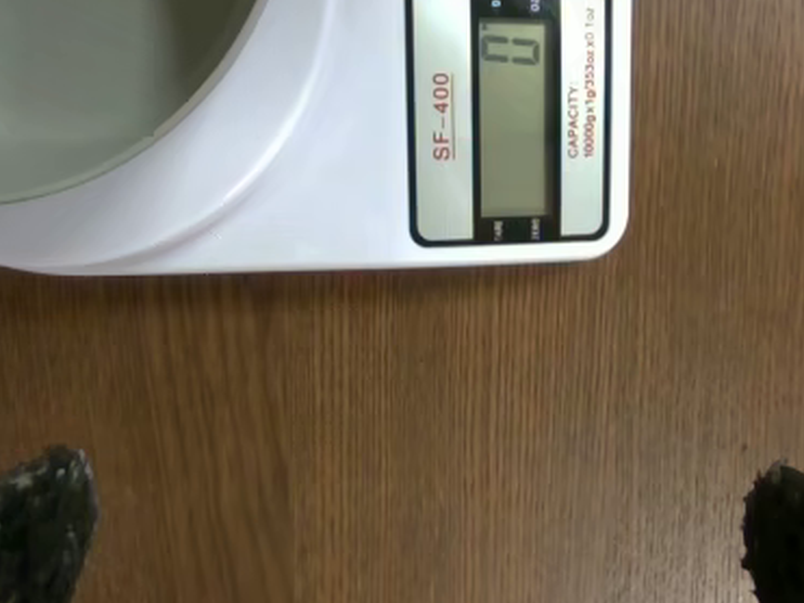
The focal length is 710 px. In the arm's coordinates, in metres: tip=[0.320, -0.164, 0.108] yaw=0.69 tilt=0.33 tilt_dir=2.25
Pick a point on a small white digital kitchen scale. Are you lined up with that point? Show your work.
Small white digital kitchen scale: pixel (399, 139)
Spot straight below the gripper: (429, 315)
Offset right in the picture ≈ -0.008 m
Offset up in the picture ≈ 0.052 m
Picture right, in the arm's axes = (cos(yaw), sin(yaw)) = (cos(0.69), sin(0.69)) = (0.771, 0.637)
Picture up, in the arm's axes = (-sin(yaw), cos(yaw)) = (-0.637, 0.771)
Move = offset right * picture right + offset up * picture up = -0.008 * (0.771, 0.637) + 0.052 * (-0.637, 0.771) = (-0.039, 0.035) m
Goal = tip + move = (0.320, -0.164) + (-0.039, 0.035) = (0.281, -0.129) m
Distance to move = sqrt((-0.039)^2 + 0.035^2) = 0.052 m
Lined up (within 0.02 m)? 0.052 >= 0.02, so no
